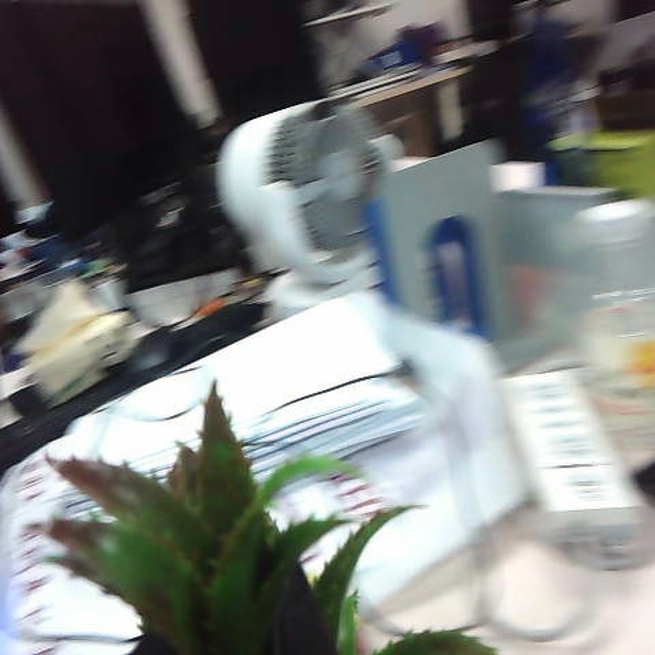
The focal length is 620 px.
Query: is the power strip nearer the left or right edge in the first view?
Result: right
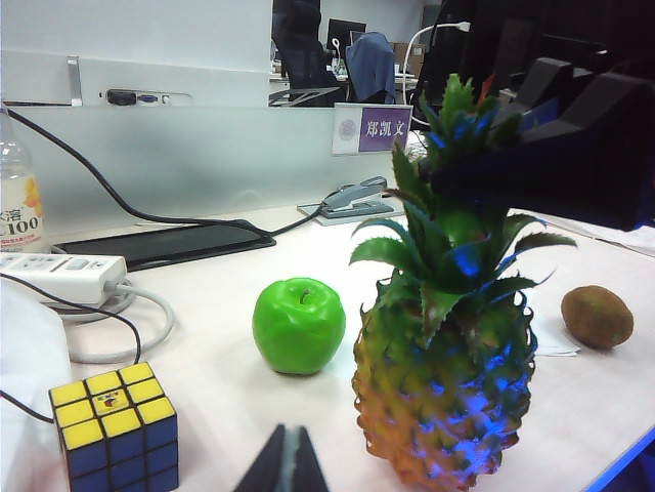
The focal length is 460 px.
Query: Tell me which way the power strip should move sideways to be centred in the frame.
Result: right
